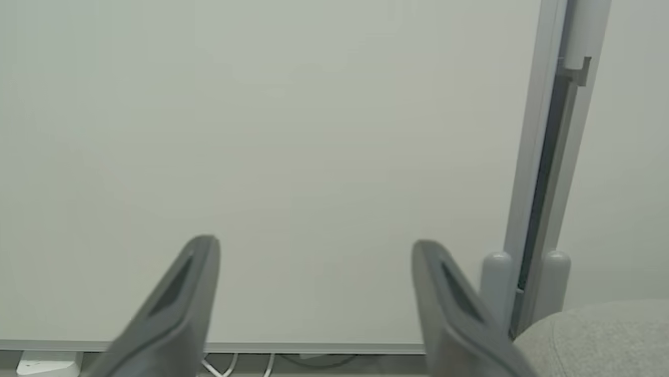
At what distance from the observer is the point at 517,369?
0.233ft

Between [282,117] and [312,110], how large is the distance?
39 millimetres

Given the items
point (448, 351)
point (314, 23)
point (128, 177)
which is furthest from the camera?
point (128, 177)

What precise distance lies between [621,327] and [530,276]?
1.129 ft

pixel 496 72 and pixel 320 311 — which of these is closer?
pixel 496 72

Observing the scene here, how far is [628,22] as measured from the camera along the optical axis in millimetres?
573

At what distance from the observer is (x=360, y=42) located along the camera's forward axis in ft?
1.920

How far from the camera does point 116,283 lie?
2.326 feet

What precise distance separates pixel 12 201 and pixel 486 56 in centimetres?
65.3

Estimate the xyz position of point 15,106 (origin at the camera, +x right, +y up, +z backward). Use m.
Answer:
(-0.409, 0.105, -0.615)

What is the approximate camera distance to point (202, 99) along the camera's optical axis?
61.0 cm

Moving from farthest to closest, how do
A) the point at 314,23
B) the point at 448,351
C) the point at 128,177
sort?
the point at 128,177
the point at 314,23
the point at 448,351

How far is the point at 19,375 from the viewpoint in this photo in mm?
749

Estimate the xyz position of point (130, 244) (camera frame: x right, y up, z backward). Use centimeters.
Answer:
(-29.3, -8.0, -68.4)

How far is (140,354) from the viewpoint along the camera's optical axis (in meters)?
0.073

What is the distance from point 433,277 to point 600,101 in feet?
1.996

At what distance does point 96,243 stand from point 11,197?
0.424ft

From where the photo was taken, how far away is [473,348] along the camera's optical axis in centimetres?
7.4

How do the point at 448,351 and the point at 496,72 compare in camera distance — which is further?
the point at 496,72

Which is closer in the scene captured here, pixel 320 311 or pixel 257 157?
pixel 257 157

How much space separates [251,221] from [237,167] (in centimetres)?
7.8

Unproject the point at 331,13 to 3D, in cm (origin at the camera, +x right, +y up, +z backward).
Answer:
(-0.5, 19.8, -57.4)

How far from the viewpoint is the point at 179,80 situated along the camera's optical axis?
60.2 cm
